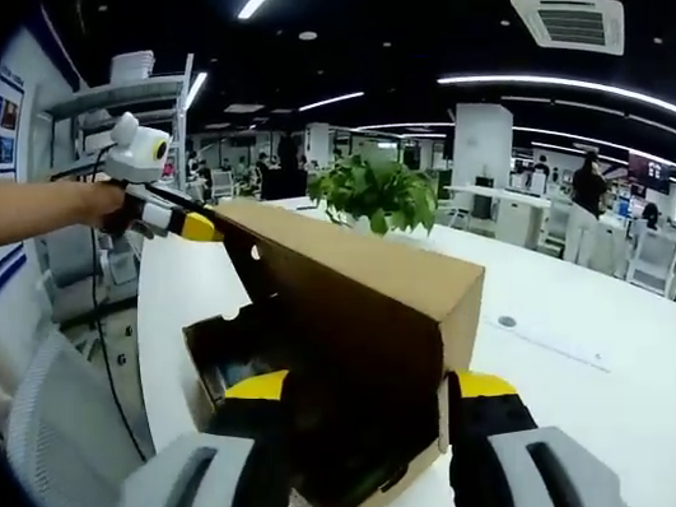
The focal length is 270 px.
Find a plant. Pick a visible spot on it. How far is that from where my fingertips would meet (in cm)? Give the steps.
Where the fingertips would meet: pixel (391, 365), depth ≈ 12.8 cm
Plant: pixel (383, 191), depth ≈ 67.1 cm
Ahead = object depth - fingertip depth = 67.1 - 12.8 = 54.3 cm
Right of the fingertips ≈ 2.5 cm
Down from the fingertips ≈ -21.9 cm
Total distance = √(ahead² + right² + down²) = √(54.3² + 2.5² + (-21.9)²) = 58.6 cm
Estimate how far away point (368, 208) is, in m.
0.688
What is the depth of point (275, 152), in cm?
601.4
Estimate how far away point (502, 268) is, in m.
0.744
